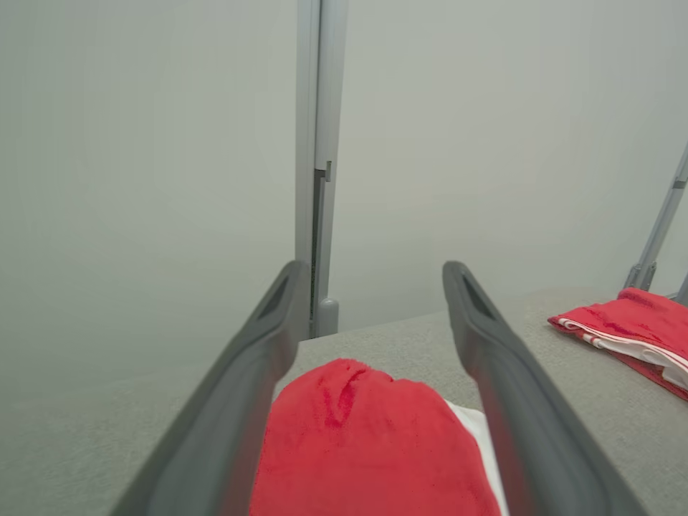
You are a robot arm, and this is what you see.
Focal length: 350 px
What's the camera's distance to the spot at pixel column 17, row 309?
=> 46.5 cm
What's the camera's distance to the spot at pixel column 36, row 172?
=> 42.0 cm
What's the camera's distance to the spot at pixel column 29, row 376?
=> 49.9 cm
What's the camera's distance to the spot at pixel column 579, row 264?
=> 82.1 cm
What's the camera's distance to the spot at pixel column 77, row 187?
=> 43.9 cm
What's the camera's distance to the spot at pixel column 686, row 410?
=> 29.4 cm
